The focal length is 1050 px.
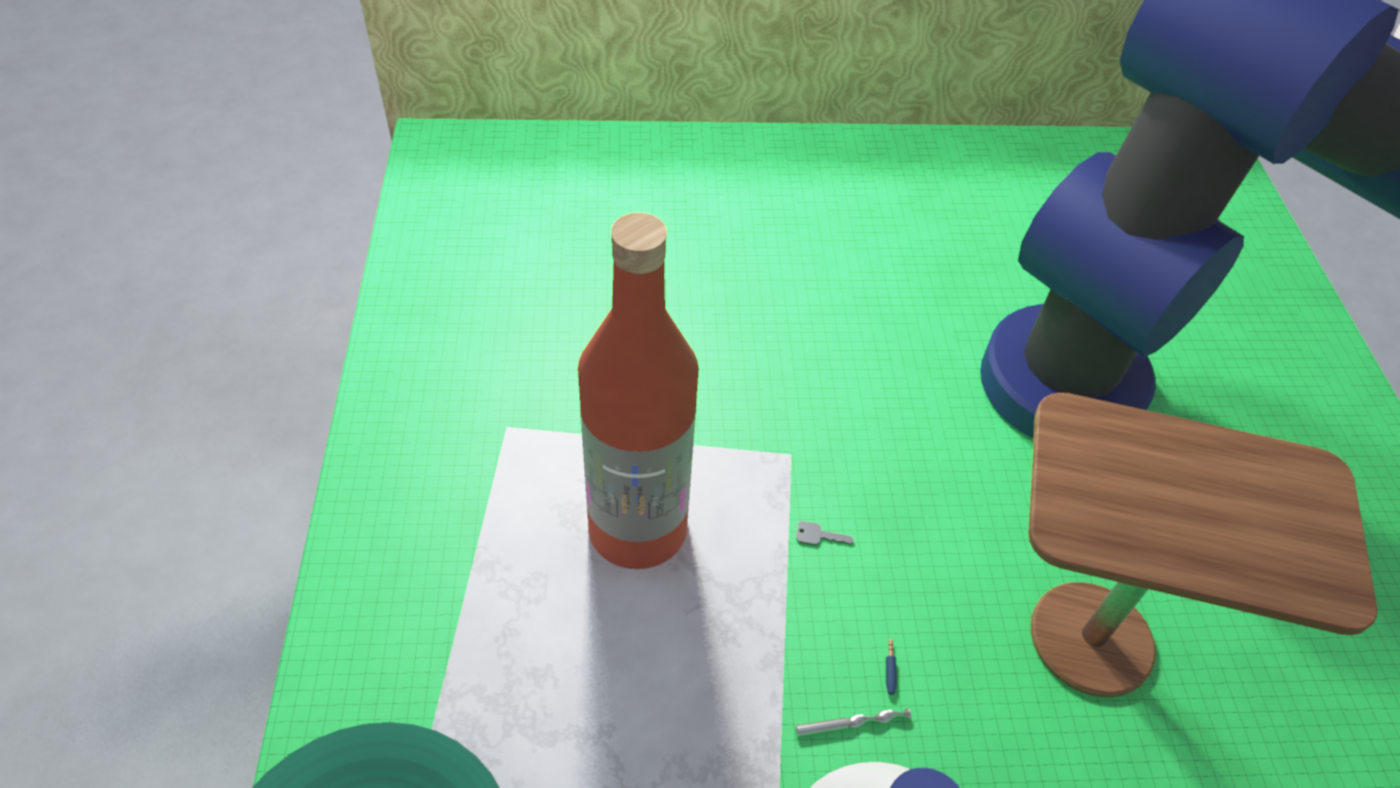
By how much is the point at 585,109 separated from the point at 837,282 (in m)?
0.335

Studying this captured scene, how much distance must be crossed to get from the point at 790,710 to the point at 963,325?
0.401 meters

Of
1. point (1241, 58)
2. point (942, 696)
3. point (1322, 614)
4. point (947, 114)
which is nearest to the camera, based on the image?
point (1322, 614)

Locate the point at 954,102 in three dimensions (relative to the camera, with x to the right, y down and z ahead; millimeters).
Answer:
(268, -307, 1104)

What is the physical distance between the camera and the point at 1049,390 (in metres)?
0.855

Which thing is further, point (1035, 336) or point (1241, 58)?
point (1035, 336)

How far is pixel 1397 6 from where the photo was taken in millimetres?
2943

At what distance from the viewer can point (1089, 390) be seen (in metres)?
0.843

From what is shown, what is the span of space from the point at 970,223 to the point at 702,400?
0.351 meters

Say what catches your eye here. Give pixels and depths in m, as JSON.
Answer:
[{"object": "bottle", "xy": [638, 408], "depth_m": 0.626}, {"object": "plug", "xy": [891, 669], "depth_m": 0.726}]

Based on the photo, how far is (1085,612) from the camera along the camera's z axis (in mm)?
761

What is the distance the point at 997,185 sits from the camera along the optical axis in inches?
42.05

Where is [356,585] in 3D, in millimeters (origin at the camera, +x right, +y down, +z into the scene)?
(-248, 138, 755)

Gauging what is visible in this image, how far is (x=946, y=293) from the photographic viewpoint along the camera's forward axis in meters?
0.968

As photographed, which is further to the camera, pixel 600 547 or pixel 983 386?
pixel 983 386

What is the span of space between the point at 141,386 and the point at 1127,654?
176.7 cm

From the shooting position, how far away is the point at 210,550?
1.703 metres

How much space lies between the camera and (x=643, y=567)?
30.42 inches
